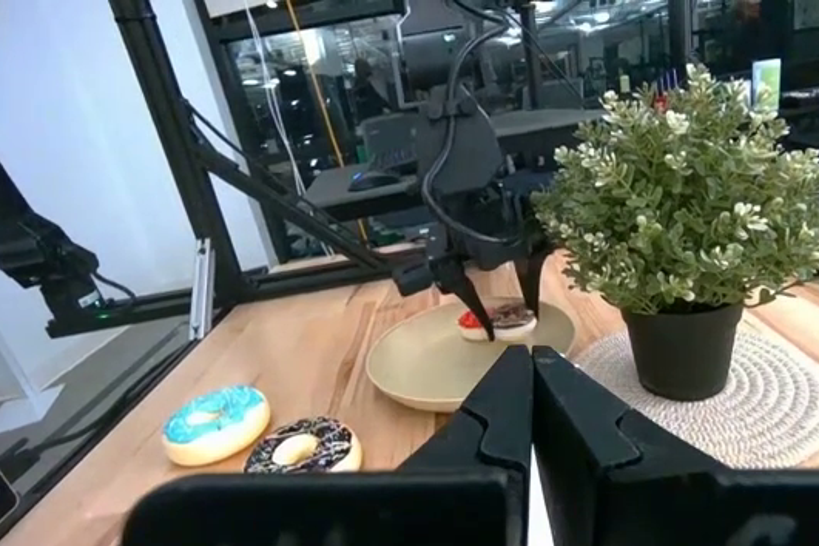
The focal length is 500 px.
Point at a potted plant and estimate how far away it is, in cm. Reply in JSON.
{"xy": [696, 224], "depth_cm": 29.2}
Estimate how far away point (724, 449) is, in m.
0.323
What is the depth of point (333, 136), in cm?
377.4
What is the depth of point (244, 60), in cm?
362.3
